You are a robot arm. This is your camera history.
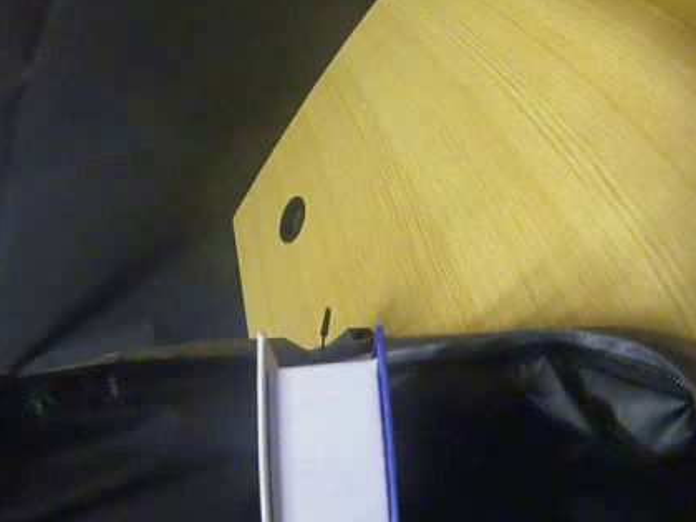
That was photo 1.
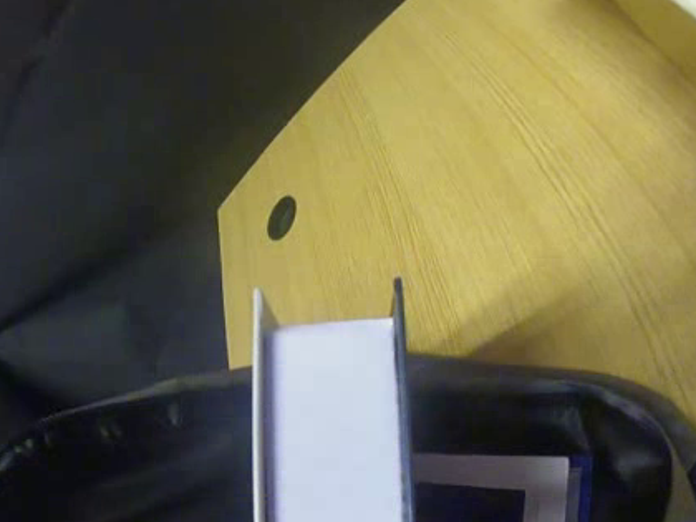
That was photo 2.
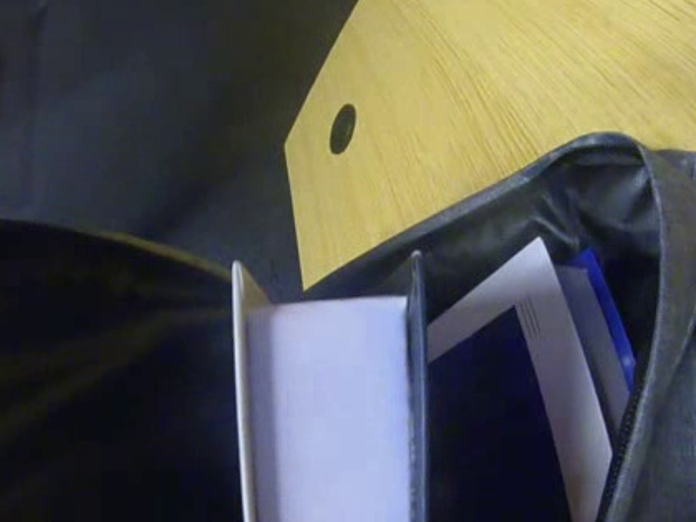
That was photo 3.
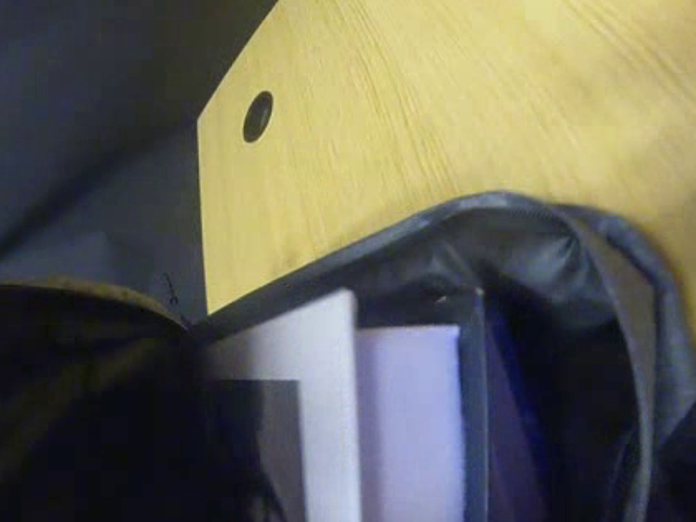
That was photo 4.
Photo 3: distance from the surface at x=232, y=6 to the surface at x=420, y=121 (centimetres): 27.6
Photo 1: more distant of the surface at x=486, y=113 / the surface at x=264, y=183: surface at x=264, y=183
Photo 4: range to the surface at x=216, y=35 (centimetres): 52.8
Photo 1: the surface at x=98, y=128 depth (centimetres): 55.8
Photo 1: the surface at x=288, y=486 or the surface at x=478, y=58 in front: surface at x=288, y=486
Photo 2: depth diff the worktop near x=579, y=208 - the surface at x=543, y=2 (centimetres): -6.6
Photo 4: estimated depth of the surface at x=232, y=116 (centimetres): 54.5
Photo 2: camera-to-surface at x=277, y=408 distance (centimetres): 11.5
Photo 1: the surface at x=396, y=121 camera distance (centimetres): 47.1
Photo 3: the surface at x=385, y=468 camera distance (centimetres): 9.9
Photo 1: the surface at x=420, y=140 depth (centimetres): 43.7
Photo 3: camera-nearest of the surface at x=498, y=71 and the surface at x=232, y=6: surface at x=498, y=71
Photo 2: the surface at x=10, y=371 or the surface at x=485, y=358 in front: surface at x=485, y=358
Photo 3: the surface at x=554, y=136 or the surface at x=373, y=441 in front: surface at x=373, y=441
